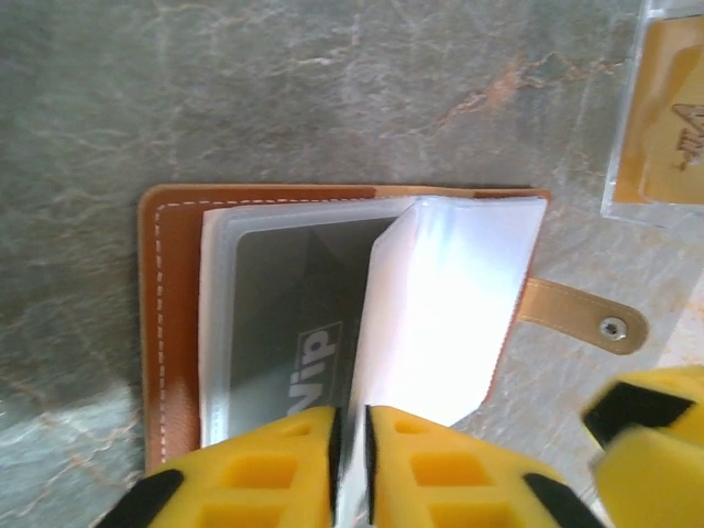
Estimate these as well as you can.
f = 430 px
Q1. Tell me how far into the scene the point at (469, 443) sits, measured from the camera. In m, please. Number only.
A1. 0.071

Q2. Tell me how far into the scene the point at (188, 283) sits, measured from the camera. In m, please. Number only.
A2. 0.089

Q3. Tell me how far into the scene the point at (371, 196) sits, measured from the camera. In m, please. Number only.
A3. 0.116

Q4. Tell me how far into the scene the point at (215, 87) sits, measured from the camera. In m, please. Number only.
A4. 0.081

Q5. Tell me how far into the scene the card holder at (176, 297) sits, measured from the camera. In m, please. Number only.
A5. 0.089

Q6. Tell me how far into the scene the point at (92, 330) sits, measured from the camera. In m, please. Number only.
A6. 0.083

